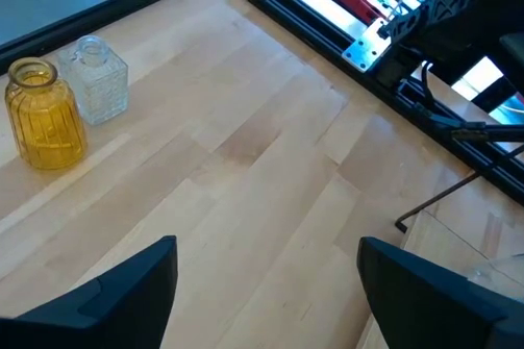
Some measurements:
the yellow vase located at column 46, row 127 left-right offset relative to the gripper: left 18.5 cm
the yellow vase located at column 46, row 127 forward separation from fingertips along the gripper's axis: 21.1 cm
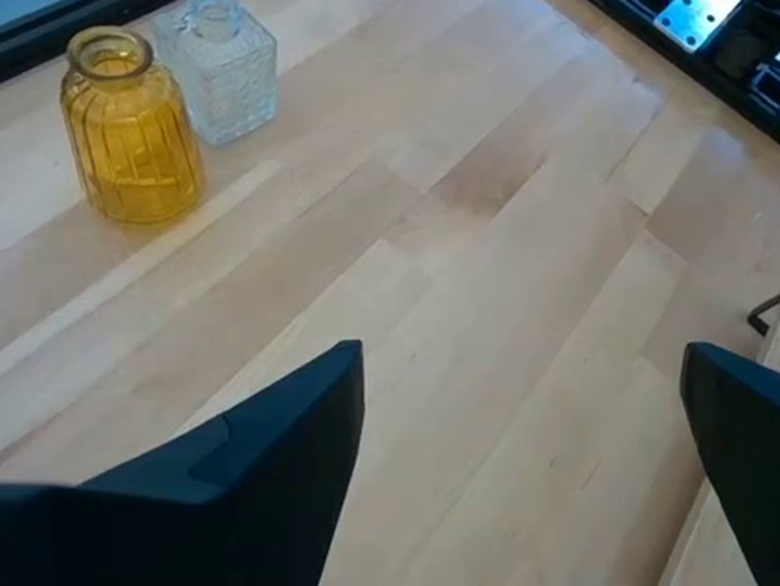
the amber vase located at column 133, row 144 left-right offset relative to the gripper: left 18.3 cm
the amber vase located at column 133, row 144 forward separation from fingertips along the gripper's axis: 20.9 cm
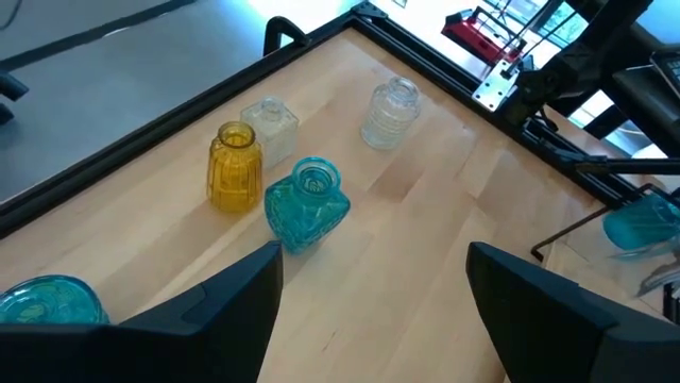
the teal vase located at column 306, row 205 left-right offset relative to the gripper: left 4.6 cm
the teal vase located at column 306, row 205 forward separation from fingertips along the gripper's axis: 21.5 cm
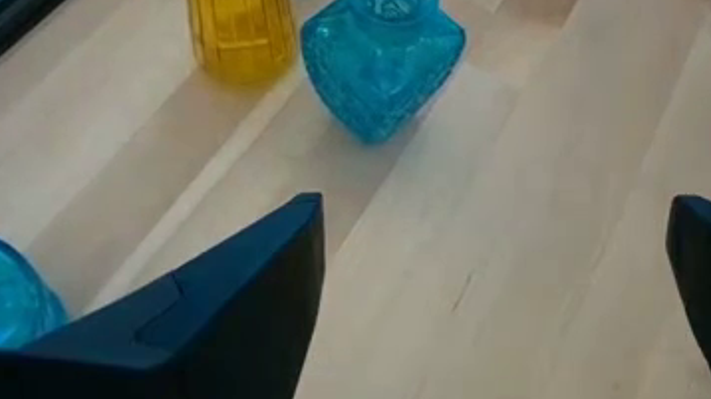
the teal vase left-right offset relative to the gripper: left 3.8 cm
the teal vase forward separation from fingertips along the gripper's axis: 22.1 cm
